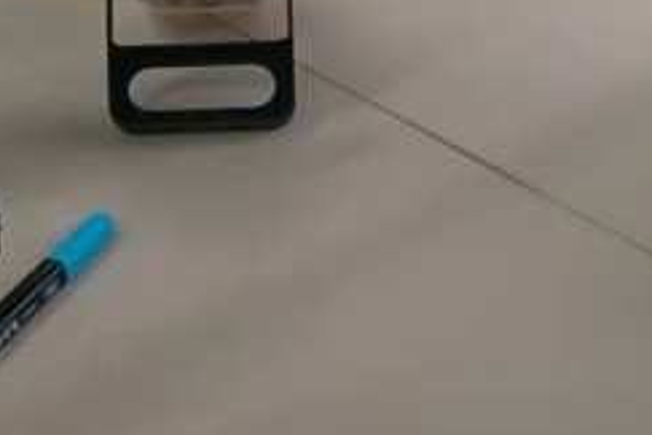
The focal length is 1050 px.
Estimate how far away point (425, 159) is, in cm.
40.1
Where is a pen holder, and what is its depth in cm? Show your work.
Position in the image: (205, 9)
Opposite edges: (109, 13), (294, 9)
Span in pixels = sqrt((294 - 109)**2 + (13 - 9)**2) = 185 px
Actual span ~ 7.6 cm
Depth = focal length * actual span / span in pixels = 1050 * 7.6 / 185 = 43.1 cm
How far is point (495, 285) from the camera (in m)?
0.334
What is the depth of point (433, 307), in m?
0.325
